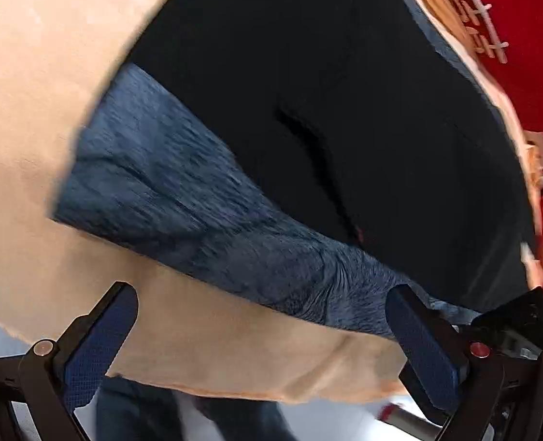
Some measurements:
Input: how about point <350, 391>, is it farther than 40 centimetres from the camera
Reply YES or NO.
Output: NO
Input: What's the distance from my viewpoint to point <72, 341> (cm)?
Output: Around 6.3 centimetres
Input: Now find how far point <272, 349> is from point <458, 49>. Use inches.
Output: Around 19.1 inches
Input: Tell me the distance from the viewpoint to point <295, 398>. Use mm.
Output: Around 172 millimetres
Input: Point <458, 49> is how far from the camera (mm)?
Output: Around 341 millimetres
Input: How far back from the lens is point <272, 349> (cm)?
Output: Around 15.4 centimetres
